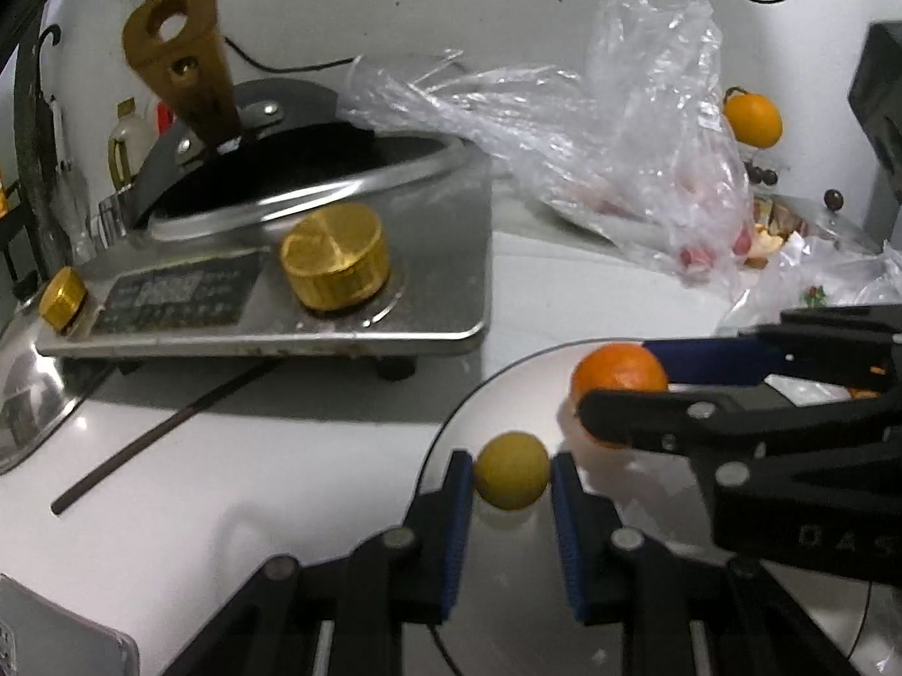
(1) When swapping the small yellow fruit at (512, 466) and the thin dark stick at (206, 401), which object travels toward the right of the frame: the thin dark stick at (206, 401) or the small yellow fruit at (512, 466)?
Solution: the thin dark stick
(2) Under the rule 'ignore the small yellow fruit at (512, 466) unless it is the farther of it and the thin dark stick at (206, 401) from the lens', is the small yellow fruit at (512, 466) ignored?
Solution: yes
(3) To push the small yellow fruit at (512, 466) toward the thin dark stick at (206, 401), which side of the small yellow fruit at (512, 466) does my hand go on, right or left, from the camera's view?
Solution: right
